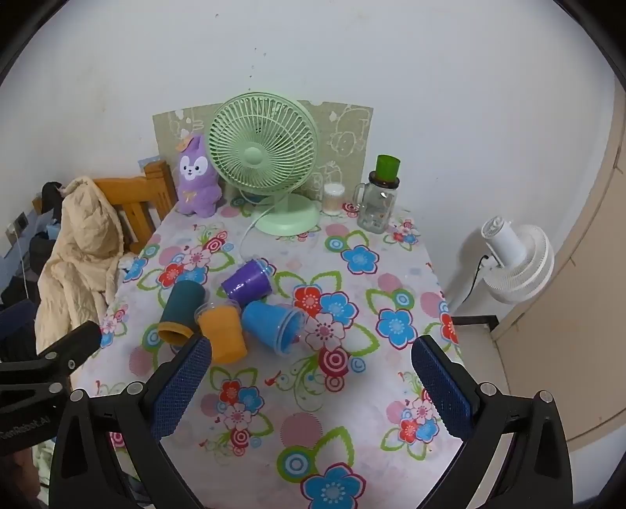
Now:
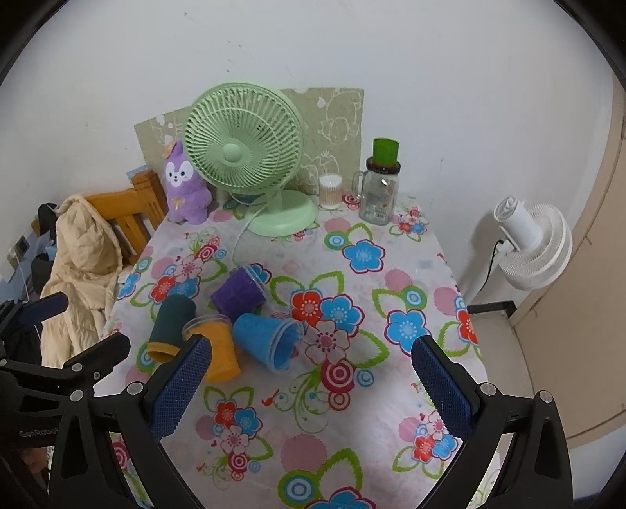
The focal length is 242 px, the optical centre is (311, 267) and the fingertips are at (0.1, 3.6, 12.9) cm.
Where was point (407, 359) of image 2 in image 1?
[395, 351]
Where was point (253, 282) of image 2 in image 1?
[263, 273]
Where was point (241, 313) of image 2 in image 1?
[250, 301]
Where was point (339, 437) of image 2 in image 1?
[334, 417]
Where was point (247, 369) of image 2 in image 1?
[252, 351]
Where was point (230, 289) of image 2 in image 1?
[240, 279]
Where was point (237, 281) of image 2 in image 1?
[247, 272]
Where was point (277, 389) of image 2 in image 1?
[279, 371]
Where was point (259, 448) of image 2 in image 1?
[261, 424]
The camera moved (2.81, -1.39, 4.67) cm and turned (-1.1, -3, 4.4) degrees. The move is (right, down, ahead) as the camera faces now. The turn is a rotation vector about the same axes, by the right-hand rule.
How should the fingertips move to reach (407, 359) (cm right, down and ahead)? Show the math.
Match in image 1: (395, 351)
Lens distortion: too large to triangulate
Depth by eye ≈ 31.8 cm
Right of the camera ≈ 14.2 cm
Down from the camera ≈ 13.5 cm
From the fingertips = (right, down, depth) - fingertips = (14.2, 13.5, 31.8) - (0.1, 3.6, 12.9) = (14.1, 9.9, 18.9) cm
Would the fingertips close on that exact spot? no
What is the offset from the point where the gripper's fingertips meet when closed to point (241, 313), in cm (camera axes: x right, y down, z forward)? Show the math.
Match in image 1: (250, 301)
Lens distortion: small
With the camera's turn undone = (250, 301) rotated by (1.1, 3, -4.4) degrees = (266, 300)
Shift in x = 266 - 241 = 25 px
Pixels from centre = 266 - 311 = -45 px
Depth = (focal length × move right - pixels from centre × move ahead) / shift = (242 × 2.81 - (-45) × 4.67) / 25 = (680.02 - (-210.15)) / 25 = 890.17 / 25 = 35.6 cm
Right of the camera ≈ -10.7 cm
Down from the camera ≈ 7.0 cm
From the fingertips = (right, down, depth) - fingertips = (-10.7, 7.0, 35.6) - (0.1, 3.6, 12.9) = (-10.8, 3.4, 22.7) cm
Would the fingertips close on that exact spot? no
